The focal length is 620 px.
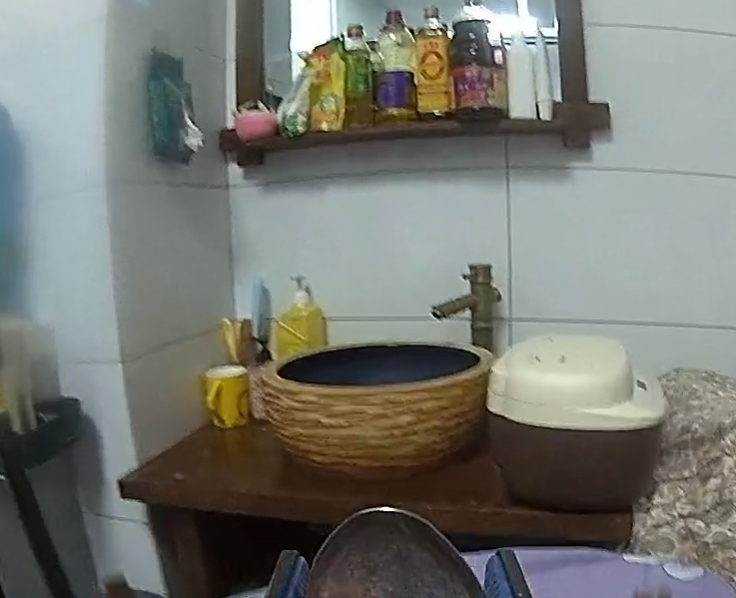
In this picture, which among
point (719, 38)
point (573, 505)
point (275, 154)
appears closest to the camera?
point (573, 505)

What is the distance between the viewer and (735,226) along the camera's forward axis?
3.370ft

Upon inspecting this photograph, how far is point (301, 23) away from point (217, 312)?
649 mm

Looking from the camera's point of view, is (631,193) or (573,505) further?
(631,193)

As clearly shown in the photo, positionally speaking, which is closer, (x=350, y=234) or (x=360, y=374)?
(x=360, y=374)

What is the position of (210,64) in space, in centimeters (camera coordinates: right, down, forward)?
(-33.3, -50.9, 121.8)

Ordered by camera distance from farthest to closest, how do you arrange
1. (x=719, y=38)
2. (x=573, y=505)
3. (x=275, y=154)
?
(x=275, y=154), (x=719, y=38), (x=573, y=505)

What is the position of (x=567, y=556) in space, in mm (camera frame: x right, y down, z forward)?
(202, 254, 556)

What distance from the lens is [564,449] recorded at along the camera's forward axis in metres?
0.683

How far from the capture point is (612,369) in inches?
27.60

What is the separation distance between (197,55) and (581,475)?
1058 millimetres

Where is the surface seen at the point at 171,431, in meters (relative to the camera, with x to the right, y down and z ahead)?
(-0.366, 0.235, 1.078)

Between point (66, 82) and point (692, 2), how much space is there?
1157mm

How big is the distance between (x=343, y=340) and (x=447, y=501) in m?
0.556

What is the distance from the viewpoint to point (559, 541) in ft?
2.320

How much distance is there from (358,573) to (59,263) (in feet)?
3.349

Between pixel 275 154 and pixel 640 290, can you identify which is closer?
pixel 640 290

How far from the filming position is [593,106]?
104.4 cm

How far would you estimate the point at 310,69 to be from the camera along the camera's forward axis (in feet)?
3.779

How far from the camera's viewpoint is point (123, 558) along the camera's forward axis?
3.336ft

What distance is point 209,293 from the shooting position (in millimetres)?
1231

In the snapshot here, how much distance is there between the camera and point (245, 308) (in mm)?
1323

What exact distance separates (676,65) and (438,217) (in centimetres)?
56.9
